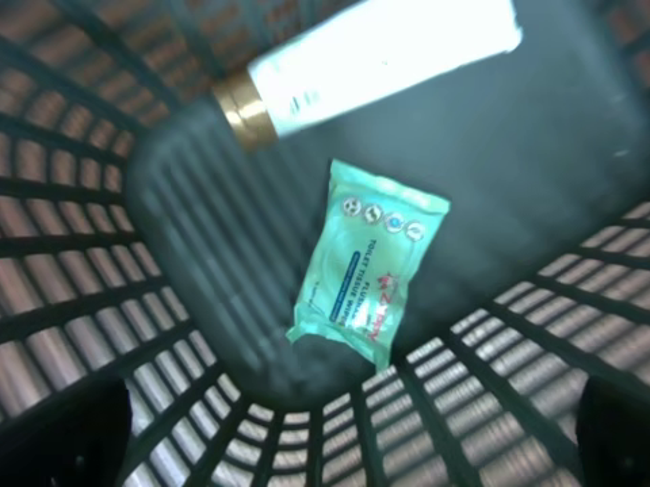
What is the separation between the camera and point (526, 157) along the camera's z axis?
320 millimetres

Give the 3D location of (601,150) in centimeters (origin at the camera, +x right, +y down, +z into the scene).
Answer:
(20.7, -6.9, 31.7)

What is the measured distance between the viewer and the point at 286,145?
0.325m

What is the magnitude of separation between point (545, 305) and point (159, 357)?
22.6cm

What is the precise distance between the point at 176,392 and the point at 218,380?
0.164ft

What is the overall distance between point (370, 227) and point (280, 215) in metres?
0.069

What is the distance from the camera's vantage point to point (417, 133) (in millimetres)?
323

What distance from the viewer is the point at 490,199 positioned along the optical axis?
0.321m

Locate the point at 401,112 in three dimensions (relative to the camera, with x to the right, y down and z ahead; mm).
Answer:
(57, -97, 324)

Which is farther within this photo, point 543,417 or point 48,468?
point 543,417

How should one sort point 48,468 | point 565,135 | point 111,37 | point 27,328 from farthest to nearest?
point 565,135 > point 111,37 > point 27,328 > point 48,468

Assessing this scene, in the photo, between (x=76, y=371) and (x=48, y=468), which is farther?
(x=76, y=371)

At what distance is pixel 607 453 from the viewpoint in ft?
0.243

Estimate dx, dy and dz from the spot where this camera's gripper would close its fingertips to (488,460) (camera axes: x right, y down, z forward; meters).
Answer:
(0.063, 0.055, 0.080)

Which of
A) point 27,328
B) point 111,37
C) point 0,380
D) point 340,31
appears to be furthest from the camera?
point 340,31

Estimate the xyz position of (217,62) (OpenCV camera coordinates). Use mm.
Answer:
(-69, -117, 288)

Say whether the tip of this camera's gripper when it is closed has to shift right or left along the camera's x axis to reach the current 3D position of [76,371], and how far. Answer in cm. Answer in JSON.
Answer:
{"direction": "left", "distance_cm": 10.9}

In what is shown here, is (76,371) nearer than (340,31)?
Yes

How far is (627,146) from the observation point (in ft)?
1.036

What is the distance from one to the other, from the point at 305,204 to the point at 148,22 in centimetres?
15.0

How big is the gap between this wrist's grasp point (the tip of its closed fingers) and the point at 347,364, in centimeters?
23.1

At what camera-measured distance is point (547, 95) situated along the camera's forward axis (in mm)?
320

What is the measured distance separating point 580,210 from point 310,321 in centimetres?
21.4

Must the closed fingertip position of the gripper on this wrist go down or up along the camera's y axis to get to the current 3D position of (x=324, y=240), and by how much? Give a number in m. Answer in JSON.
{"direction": "up", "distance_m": 0.036}

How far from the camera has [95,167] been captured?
282mm

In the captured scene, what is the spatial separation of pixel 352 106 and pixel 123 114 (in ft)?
0.479

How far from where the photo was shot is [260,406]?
0.305 m
